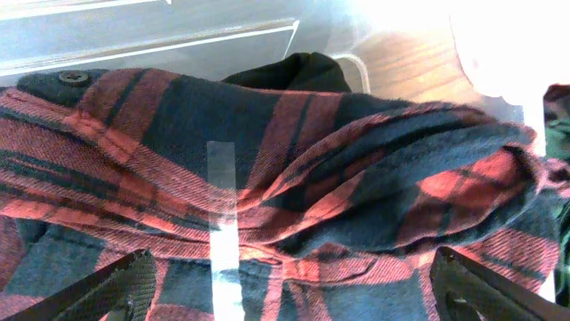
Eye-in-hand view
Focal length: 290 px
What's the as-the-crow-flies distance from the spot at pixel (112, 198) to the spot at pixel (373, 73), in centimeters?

Approximately 22.7 centimeters.

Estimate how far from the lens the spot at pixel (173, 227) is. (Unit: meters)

Approximately 0.111 meters.

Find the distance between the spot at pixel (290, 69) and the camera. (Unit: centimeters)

Approximately 20.7 centimeters.

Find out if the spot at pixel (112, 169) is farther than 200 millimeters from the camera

Nope.

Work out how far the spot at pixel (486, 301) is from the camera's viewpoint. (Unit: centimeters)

Approximately 6.9 centimeters.

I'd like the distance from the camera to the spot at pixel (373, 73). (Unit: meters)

Approximately 0.258 meters.

